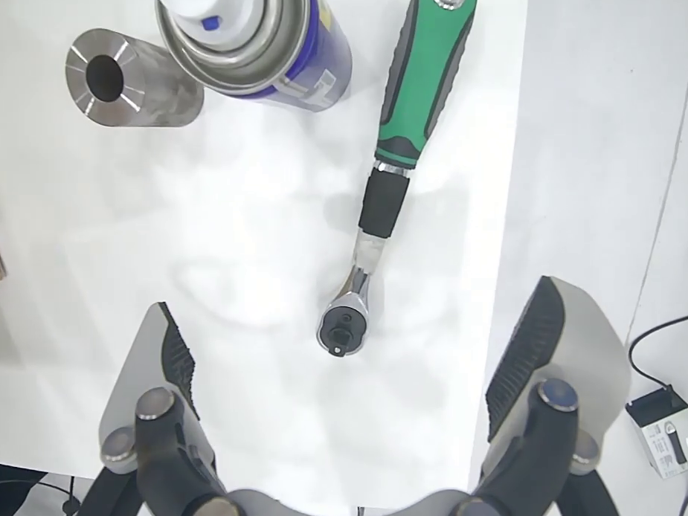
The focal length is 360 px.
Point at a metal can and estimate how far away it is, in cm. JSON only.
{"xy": [297, 60], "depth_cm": 10.2}
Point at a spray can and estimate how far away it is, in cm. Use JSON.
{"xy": [245, 19], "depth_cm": 8.4}
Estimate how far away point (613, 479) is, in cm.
93.5
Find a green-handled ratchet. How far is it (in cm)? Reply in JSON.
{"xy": [439, 16], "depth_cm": 14.6}
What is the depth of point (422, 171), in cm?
19.5
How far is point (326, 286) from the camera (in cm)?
23.1
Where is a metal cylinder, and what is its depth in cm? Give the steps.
Location: (123, 82)
Edges: (119, 125), (147, 42)
Apparent span = √((147 - 119)² + (125 - 42)²) = 88 px
Real span ≈ 3.9 cm
Depth = focal length · real span / apparent span = 360 · 3.9 / 88 = 16.0 cm
